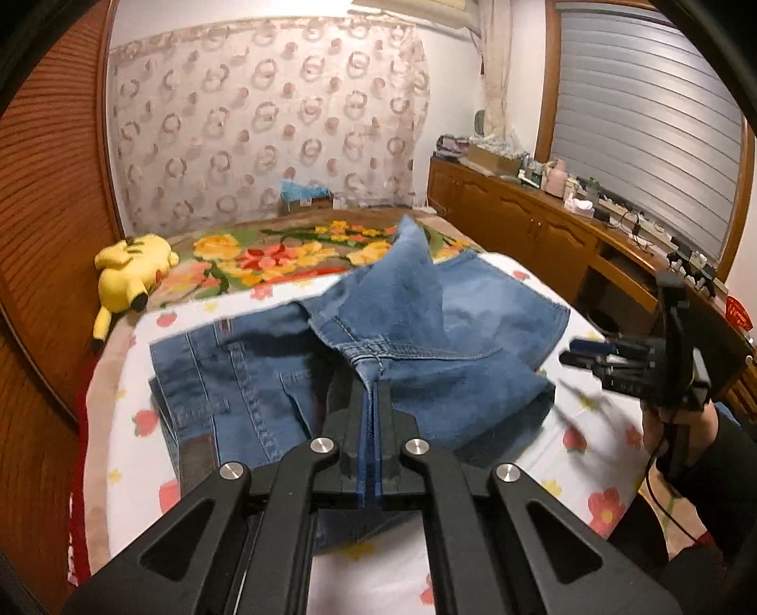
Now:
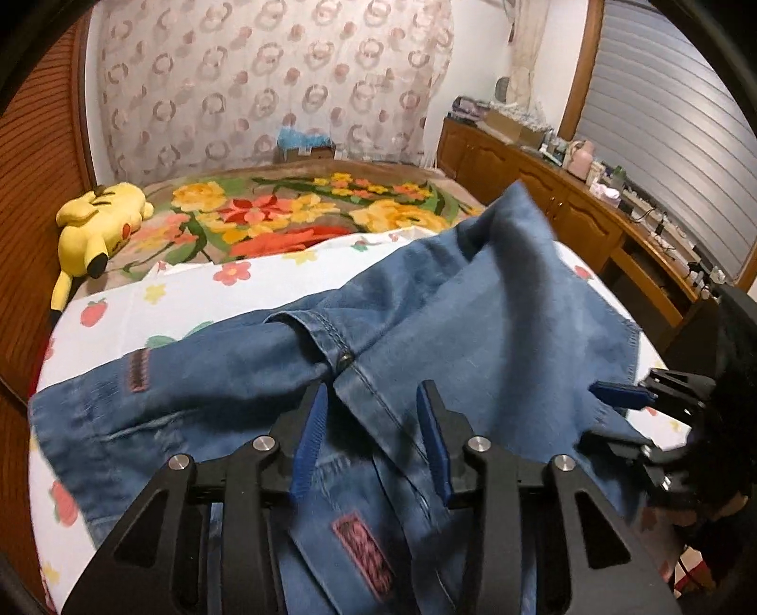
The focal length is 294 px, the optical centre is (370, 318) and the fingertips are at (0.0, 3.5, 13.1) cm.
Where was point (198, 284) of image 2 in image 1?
[240, 300]
